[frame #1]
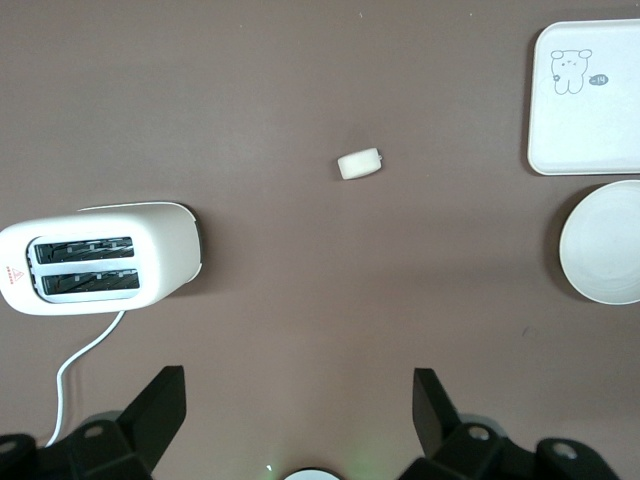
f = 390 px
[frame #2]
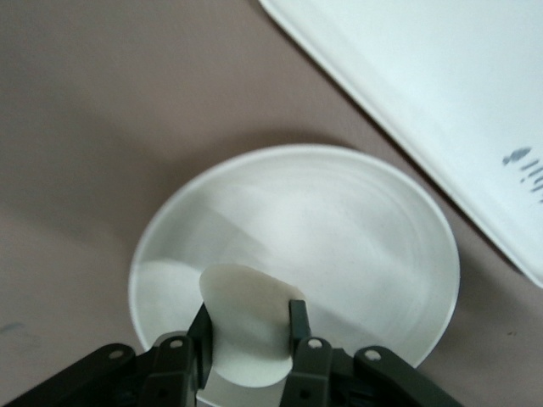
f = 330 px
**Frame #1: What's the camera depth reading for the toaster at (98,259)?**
~51.4 centimetres

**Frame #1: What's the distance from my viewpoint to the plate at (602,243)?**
~62.5 centimetres

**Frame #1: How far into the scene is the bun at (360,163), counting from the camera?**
~59.1 centimetres

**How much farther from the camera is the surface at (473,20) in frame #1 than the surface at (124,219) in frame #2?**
37.9 centimetres

